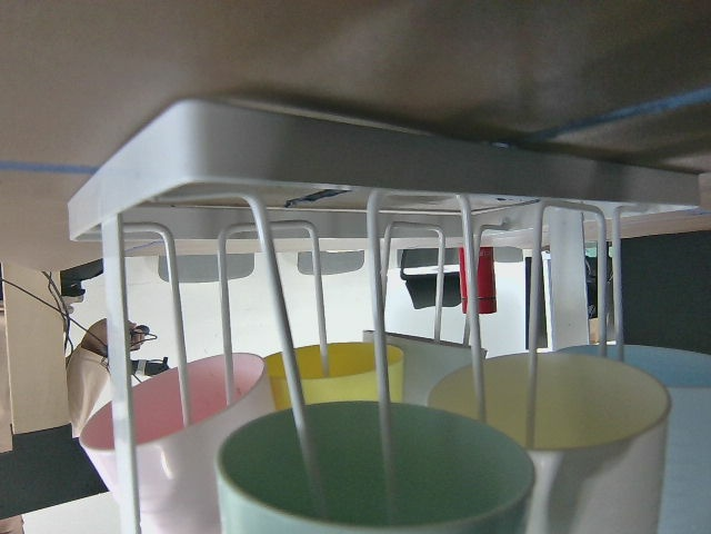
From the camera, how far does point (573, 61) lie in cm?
8.6

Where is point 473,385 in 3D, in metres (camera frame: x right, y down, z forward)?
(0.044, 0.043, 0.195)

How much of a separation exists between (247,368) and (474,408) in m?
0.107

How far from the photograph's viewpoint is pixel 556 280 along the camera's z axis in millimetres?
280

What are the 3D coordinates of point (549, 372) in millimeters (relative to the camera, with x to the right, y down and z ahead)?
(76, 40, 203)

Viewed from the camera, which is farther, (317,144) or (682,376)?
(682,376)

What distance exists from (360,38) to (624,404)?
15.5cm

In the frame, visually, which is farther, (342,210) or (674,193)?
(342,210)

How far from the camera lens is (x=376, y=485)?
0.158m

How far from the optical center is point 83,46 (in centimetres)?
7.0

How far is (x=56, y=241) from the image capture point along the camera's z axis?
0.316 meters

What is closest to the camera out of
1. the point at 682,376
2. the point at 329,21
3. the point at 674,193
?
the point at 329,21

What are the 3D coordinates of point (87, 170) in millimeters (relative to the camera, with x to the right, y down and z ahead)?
(-75, -28, 145)

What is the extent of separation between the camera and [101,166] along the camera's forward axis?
0.460ft

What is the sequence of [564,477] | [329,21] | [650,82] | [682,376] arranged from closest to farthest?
[329,21] → [650,82] → [564,477] → [682,376]

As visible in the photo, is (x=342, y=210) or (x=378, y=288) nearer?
(x=378, y=288)

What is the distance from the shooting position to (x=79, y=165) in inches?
5.39

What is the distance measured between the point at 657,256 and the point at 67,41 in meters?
1.050

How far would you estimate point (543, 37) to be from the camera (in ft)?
0.249

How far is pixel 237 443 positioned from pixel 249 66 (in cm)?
9.5

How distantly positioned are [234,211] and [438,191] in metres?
0.129

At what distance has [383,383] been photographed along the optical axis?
0.146 m
